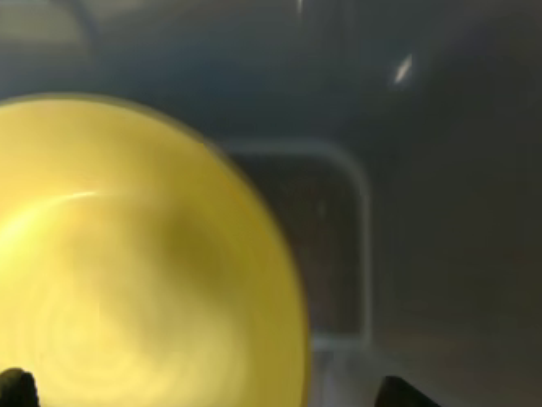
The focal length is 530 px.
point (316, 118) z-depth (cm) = 19.9
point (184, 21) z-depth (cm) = 19.9
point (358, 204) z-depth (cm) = 19.6
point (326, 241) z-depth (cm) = 19.2
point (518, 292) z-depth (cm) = 19.7
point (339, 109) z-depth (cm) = 20.0
